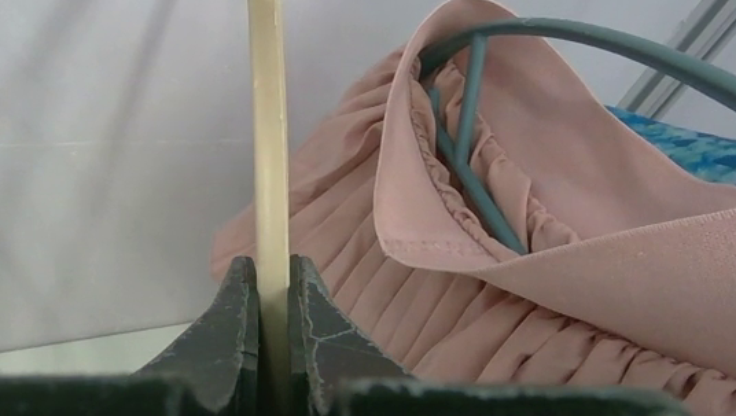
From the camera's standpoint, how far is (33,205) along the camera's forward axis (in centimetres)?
40.0

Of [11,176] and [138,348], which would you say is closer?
[11,176]

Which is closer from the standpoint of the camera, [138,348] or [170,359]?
[170,359]

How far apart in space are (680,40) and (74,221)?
0.55m

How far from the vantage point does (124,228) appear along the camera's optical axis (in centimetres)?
45.7

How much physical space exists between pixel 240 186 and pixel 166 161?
7.2cm

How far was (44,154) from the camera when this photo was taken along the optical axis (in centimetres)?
37.5

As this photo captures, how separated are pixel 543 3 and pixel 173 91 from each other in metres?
0.29

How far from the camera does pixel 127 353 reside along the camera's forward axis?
547 mm

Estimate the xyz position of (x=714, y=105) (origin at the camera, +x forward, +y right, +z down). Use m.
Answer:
(0.575, 0.306, -0.092)

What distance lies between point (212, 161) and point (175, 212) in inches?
2.31

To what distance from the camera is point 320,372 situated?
0.252 feet

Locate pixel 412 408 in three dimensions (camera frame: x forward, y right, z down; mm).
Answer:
(34, 2, 11)

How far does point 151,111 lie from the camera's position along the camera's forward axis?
39.0 cm

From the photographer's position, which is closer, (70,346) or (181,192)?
(181,192)

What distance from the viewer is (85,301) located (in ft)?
1.65

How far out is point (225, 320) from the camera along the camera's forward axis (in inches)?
3.81

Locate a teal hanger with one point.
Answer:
(581,35)
